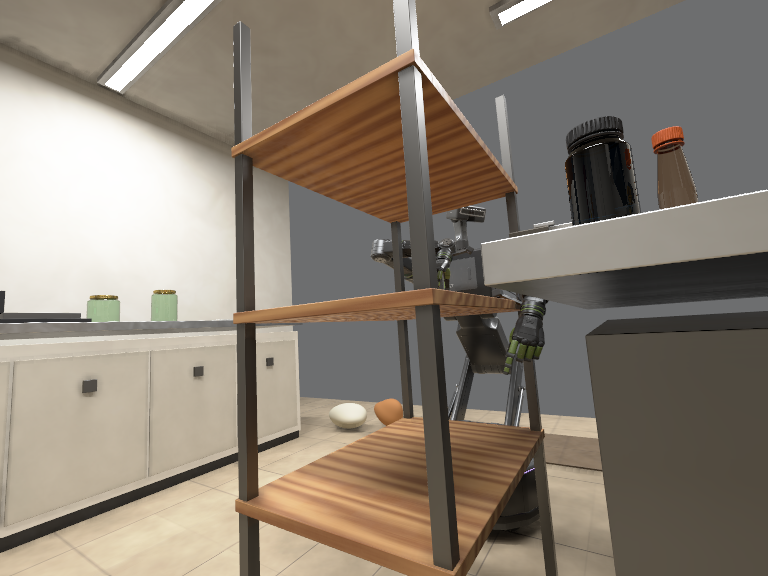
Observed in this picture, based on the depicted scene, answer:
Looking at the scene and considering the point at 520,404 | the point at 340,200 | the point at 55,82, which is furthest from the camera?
the point at 55,82

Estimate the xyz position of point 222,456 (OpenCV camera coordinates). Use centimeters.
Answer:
(-104.7, 109.3, 227.7)

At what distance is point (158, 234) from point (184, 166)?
770 mm

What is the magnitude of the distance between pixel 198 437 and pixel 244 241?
1882mm

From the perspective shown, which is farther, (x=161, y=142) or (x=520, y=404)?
(x=161, y=142)

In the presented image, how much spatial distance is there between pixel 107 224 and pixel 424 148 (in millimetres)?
3281

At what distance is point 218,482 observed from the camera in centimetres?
202.9

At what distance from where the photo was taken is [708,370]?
0.284 meters

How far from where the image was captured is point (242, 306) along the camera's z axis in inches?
31.15

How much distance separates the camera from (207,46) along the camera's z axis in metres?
2.606

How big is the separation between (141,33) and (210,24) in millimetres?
479

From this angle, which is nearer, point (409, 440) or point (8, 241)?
point (409, 440)

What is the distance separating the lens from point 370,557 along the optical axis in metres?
0.560

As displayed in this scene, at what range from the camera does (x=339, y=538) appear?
0.596 metres

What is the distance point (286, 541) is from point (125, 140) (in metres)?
3.388

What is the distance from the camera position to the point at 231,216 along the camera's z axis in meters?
3.850

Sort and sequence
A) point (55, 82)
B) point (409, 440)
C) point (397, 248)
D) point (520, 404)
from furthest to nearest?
point (55, 82) > point (520, 404) > point (397, 248) > point (409, 440)

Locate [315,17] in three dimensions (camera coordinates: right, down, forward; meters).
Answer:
(-0.472, -1.866, 2.422)

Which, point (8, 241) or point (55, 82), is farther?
point (55, 82)

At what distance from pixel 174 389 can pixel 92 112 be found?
247.4 centimetres

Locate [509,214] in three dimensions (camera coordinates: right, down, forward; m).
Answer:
(0.422, -0.247, 1.180)

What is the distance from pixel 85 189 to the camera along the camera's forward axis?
2777 mm

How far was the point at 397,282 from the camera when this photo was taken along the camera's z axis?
1.403 metres
